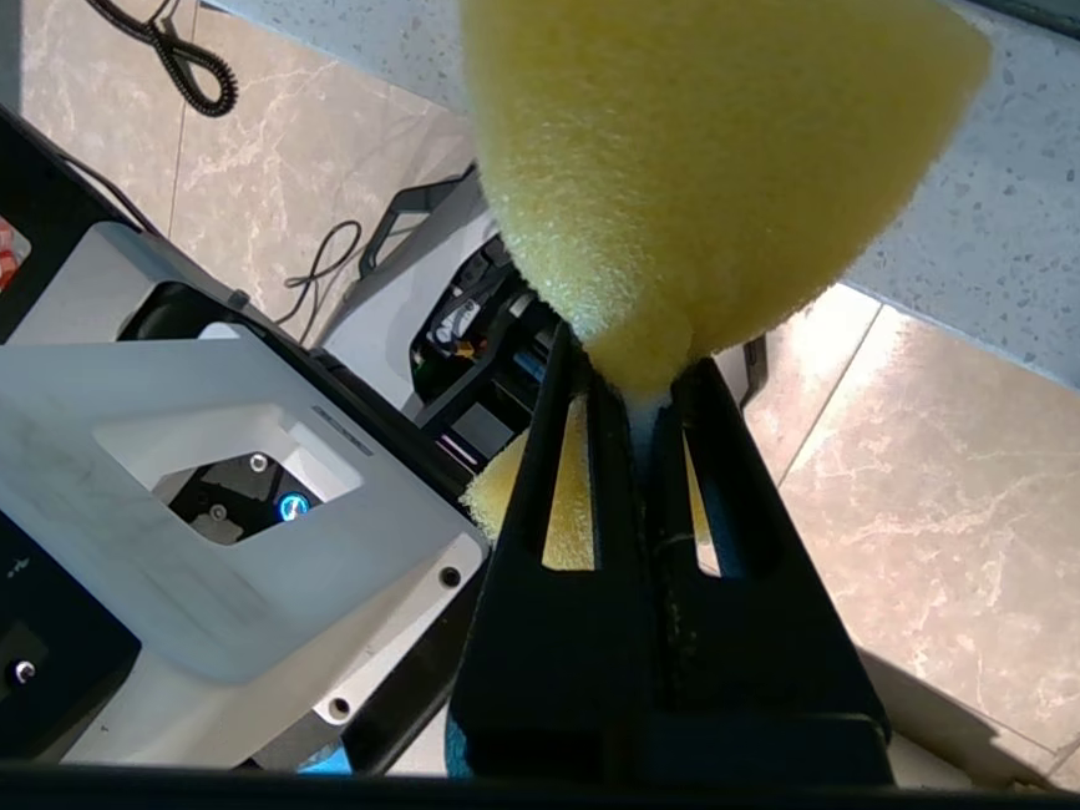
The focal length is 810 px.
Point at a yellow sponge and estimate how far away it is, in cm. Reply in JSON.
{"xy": [721, 79], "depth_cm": 8.4}
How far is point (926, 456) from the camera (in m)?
1.17
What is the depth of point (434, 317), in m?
1.11
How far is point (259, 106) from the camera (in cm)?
138.6
